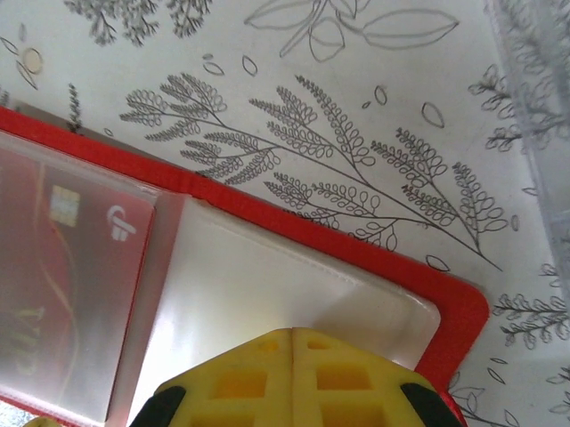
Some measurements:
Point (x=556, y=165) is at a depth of 3.1 inches.
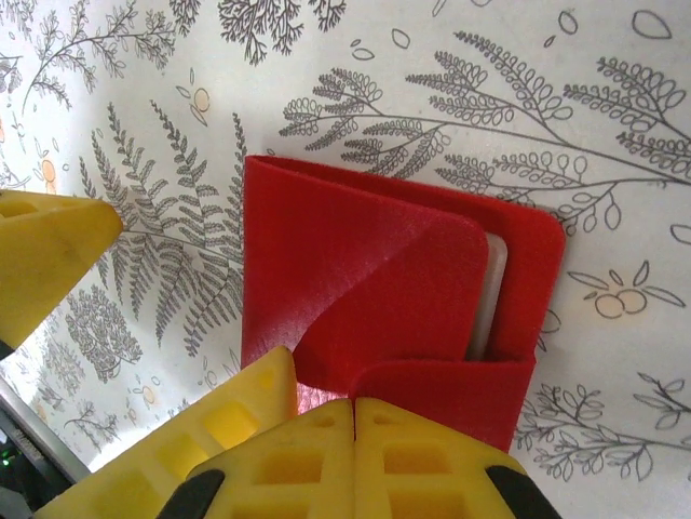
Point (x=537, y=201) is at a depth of 3.4 inches.
